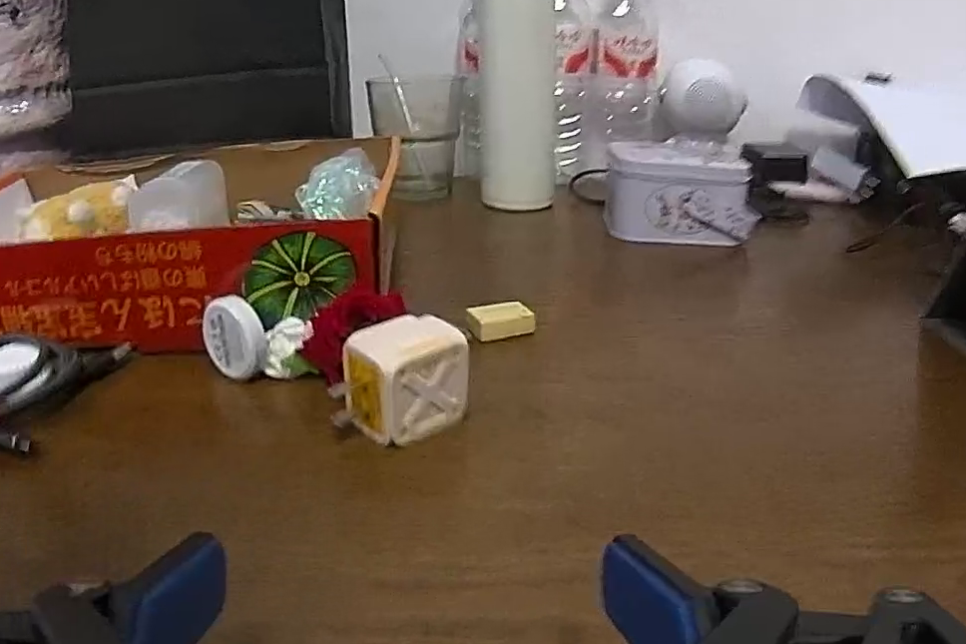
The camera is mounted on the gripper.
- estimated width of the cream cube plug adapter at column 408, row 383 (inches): 2.0
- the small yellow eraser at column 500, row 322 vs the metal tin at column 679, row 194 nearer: small yellow eraser
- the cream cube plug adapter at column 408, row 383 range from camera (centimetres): 28.4
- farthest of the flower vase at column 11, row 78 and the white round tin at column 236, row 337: flower vase
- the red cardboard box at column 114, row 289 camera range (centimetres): 35.6
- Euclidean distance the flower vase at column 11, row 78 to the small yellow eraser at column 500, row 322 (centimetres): 52.9
